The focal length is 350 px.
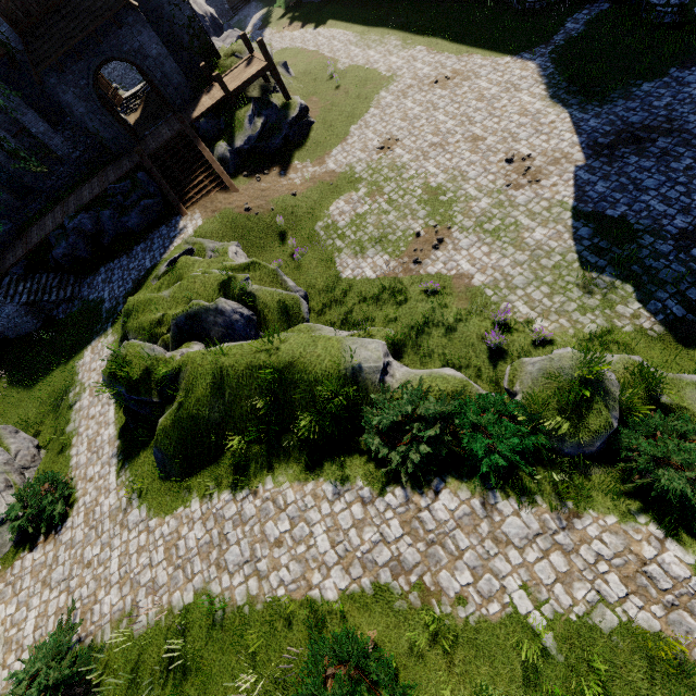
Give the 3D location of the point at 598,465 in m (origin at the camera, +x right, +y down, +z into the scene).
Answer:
(5.17, 2.44, 7.18)

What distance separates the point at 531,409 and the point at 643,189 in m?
9.73

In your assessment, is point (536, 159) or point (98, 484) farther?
point (536, 159)

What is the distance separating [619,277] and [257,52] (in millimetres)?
23501

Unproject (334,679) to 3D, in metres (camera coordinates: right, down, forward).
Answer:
(-0.23, 5.61, 5.89)

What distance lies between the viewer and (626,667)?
5680mm

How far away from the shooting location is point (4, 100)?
1950 cm

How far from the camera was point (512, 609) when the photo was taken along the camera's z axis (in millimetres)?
6332

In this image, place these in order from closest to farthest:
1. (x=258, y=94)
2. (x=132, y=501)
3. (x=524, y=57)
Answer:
(x=132, y=501)
(x=524, y=57)
(x=258, y=94)

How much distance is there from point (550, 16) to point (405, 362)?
865 inches

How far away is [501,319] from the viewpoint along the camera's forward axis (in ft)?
36.2

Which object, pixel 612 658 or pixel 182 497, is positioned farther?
pixel 182 497

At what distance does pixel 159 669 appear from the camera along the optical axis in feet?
24.7

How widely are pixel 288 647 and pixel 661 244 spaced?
14528 millimetres

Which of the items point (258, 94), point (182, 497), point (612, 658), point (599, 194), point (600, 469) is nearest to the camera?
point (612, 658)

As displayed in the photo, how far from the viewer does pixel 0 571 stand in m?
10.5

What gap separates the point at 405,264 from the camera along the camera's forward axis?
14195 mm

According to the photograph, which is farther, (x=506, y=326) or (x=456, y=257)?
(x=456, y=257)

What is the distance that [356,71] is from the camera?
24047mm

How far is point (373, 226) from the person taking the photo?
16.0 metres

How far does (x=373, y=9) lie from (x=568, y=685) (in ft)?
133

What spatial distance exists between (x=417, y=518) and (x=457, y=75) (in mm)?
22489

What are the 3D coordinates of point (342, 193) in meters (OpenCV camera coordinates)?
(-0.31, -8.05, 18.08)
